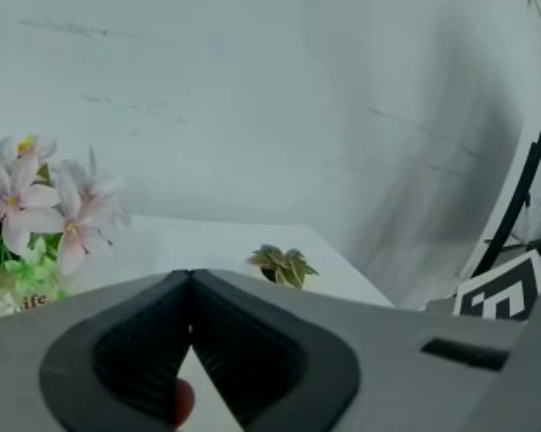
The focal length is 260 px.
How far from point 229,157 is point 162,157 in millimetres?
140

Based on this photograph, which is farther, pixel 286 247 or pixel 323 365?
pixel 286 247

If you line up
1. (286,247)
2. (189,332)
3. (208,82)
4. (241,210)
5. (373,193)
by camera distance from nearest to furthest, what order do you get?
(189,332), (208,82), (286,247), (241,210), (373,193)

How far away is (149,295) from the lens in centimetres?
8.2

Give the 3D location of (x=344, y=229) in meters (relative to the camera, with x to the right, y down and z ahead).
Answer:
(0.221, 0.045, 0.835)

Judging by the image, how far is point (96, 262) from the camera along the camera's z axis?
30.5 cm

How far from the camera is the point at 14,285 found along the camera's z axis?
12.8 centimetres

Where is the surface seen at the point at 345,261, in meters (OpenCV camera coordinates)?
(0.158, 0.095, 0.583)

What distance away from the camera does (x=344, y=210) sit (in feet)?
2.582

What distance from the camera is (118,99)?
0.359 metres

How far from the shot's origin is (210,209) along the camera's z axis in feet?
1.857

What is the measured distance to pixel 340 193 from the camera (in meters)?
0.743

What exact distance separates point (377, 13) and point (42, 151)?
2.386 ft

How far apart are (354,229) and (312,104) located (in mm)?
447

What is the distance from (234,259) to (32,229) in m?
0.337

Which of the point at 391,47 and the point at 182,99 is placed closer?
the point at 182,99

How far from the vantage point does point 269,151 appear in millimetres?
564

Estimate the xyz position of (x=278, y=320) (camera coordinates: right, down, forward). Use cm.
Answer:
(0.3, 3.0, 7.8)

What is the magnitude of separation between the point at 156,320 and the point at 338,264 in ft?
1.694

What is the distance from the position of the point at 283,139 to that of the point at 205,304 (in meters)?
0.509

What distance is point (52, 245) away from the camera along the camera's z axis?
5.89 inches

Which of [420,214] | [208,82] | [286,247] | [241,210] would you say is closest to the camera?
[208,82]

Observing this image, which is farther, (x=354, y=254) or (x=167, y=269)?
(x=354, y=254)
